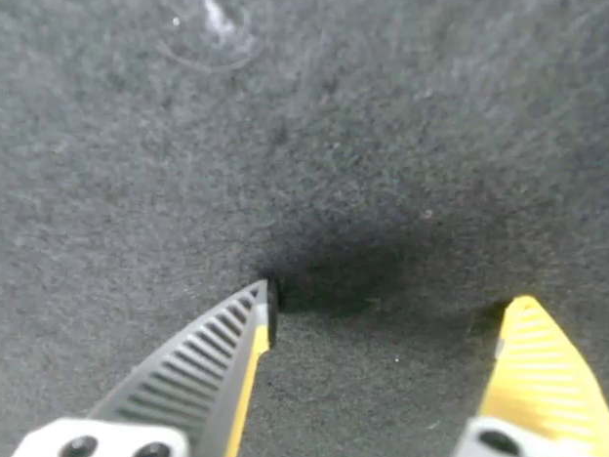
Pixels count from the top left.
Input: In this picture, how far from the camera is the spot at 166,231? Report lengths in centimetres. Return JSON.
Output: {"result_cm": 12.6}
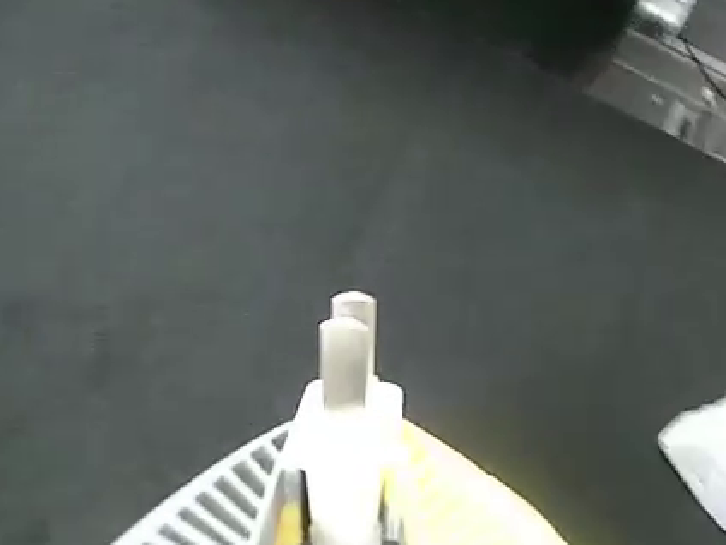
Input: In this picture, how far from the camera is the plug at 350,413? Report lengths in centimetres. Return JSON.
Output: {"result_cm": 11.6}
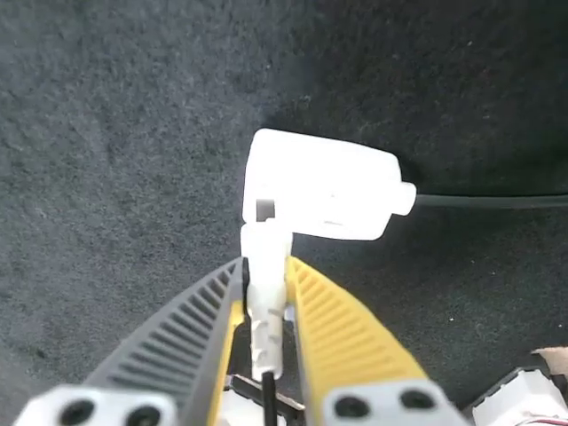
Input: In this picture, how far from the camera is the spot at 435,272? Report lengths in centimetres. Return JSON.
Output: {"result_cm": 17.6}
